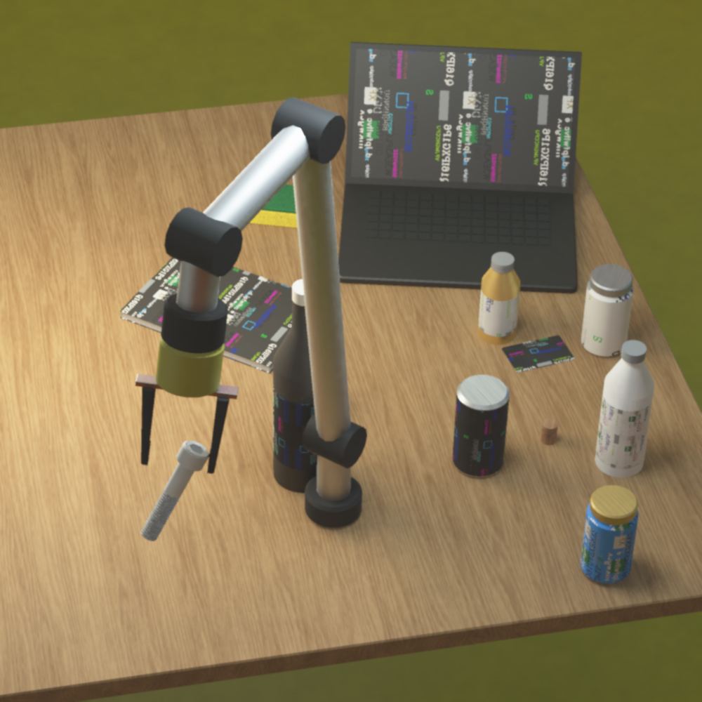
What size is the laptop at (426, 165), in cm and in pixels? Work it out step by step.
Real size ≈ 33.6 cm
Edge pixels: (345, 162), (574, 172)
Size in the image = sqrt((574 - 345)^2 + (172 - 162)^2) = 229 px
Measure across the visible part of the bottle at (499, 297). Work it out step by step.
Real size ≈ 5.0 cm
Edge pixels: (481, 296), (518, 300)
Size in the image = sqrt((518 - 481)^2 + (300 - 296)^2) = 37 px
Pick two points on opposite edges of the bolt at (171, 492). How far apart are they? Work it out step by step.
Real size ≈ 12.2 cm
Edge pixels: (146, 538), (199, 444)
Size in the image = sqrt((199 - 146)^2 + (538 - 444)^2) = 108 px
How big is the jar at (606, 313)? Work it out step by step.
Real size ≈ 12.7 cm
Edge pixels: (601, 356), (613, 264)
Size in the image = sqrt((613 - 601)^2 + (356 - 264)^2) = 93 px
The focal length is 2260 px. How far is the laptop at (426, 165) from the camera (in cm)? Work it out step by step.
Depth = focal length * real size / size in the image = 2260 * 33.6 / 229 = 331.6 cm
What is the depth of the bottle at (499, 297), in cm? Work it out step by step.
Depth = focal length * real size / size in the image = 2260 * 5.0 / 37 = 305.4 cm
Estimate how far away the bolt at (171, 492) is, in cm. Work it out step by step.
Depth = focal length * real size / size in the image = 2260 * 12.2 / 108 = 255.3 cm
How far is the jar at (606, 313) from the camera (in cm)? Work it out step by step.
Depth = focal length * real size / size in the image = 2260 * 12.7 / 93 = 308.6 cm
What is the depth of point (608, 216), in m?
4.722
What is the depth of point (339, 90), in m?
5.060
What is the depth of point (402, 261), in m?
3.181
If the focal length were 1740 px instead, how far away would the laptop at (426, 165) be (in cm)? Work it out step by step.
Depth = focal length * real size / size in the image = 1740 * 33.6 / 229 = 255.3 cm
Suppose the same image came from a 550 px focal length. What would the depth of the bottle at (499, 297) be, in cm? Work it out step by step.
Depth = focal length * real size / size in the image = 550 * 5.0 / 37 = 74.3 cm
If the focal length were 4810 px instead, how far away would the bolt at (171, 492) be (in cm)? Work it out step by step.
Depth = focal length * real size / size in the image = 4810 * 12.2 / 108 = 543.4 cm
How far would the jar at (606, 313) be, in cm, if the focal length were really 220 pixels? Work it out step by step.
Depth = focal length * real size / size in the image = 220 * 12.7 / 93 = 30.0 cm
